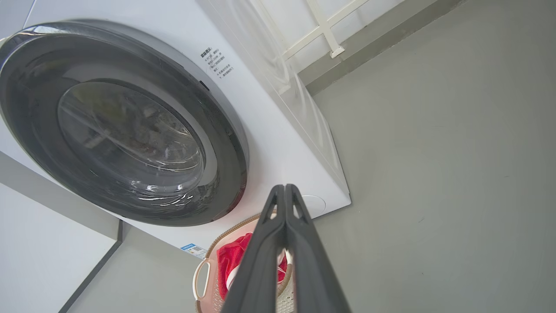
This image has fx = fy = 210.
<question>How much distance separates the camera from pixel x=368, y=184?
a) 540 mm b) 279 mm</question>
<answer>a</answer>
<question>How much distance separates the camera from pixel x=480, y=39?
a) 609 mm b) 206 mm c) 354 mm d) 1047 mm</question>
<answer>a</answer>
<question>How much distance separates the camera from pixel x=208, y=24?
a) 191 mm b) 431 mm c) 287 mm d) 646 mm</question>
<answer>c</answer>
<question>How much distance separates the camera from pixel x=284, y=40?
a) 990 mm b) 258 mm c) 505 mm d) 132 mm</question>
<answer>a</answer>
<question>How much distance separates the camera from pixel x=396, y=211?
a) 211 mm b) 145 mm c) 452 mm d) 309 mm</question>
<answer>c</answer>
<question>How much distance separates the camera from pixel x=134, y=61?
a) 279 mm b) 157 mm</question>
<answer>a</answer>
